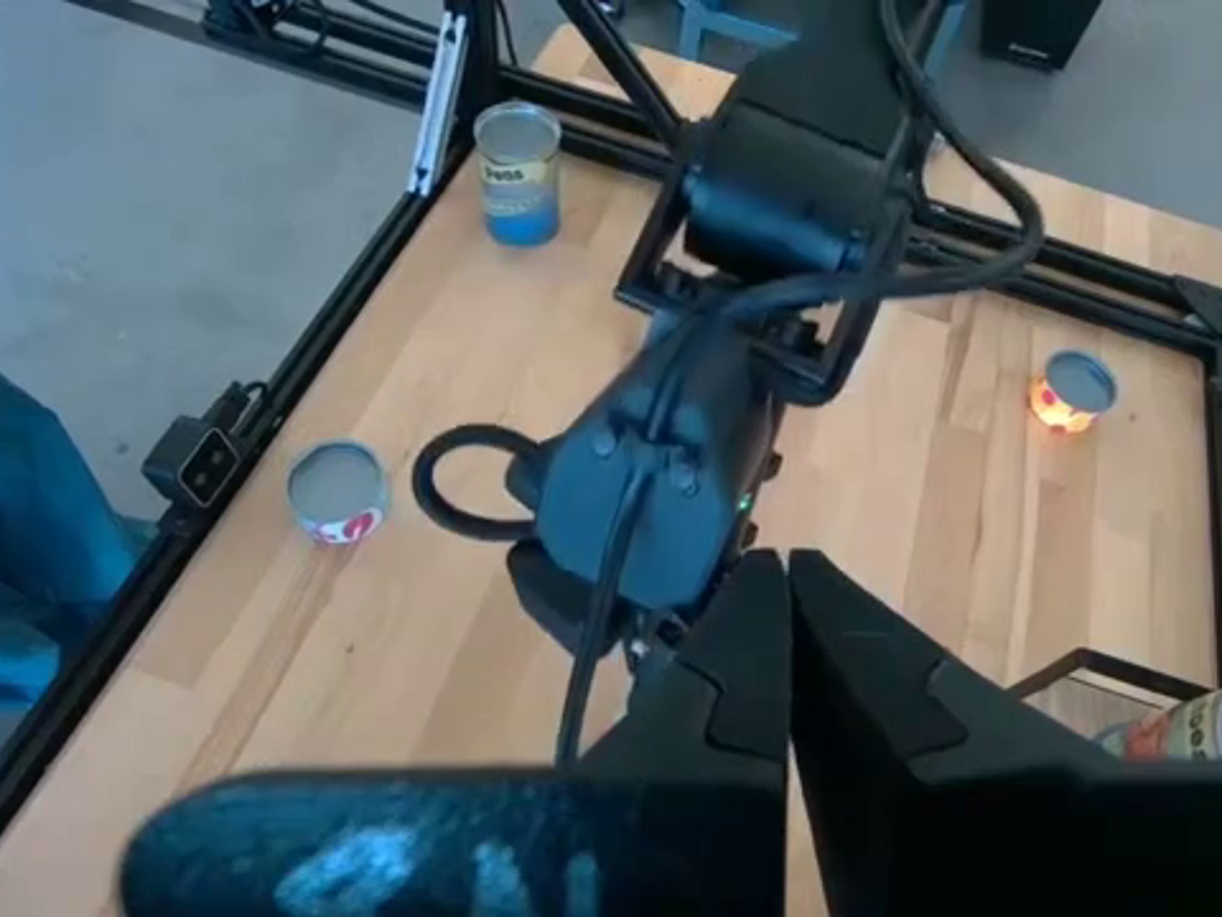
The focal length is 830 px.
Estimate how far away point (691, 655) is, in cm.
7.4
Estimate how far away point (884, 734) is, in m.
0.064
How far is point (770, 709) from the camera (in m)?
0.065
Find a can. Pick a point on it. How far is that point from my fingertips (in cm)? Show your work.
Where the fingertips would meet: at (776, 594), depth ≈ 10.9 cm
Can: at (515, 126), depth ≈ 65.5 cm
Forward = object depth - fingertip depth = 65.5 - 10.9 = 54.6 cm
Right of the fingertips ≈ -15.4 cm
Down from the fingertips ≈ -27.9 cm
Distance = sqrt(forward^2 + right^2 + down^2) = sqrt(54.6^2 + (-15.4)^2 + (-27.9)^2) = 63.2 cm
